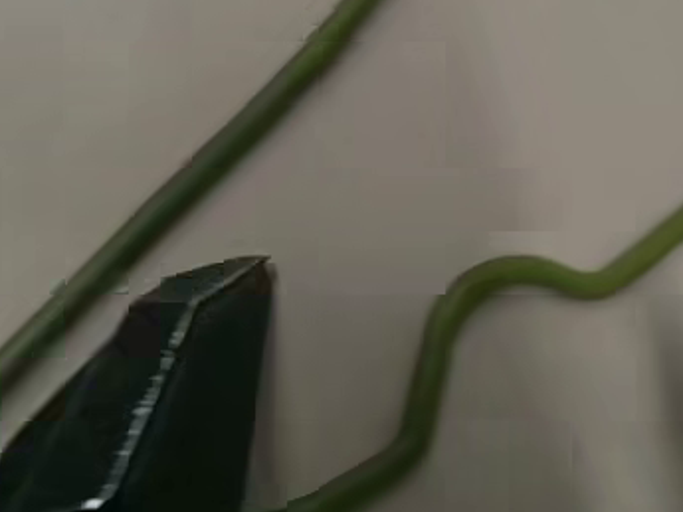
is the spot at pixel <549, 329> more distant from the lens than the spot at pixel <193, 408>
Return a boolean. Answer: true
Please give distance of the spot at pixel <410, 483> from the spot at pixel <50, 311>. Answer: around 5.4 cm
How far away does the spot at pixel <165, 14> sit from the point where this was shot? Answer: around 11.8 cm
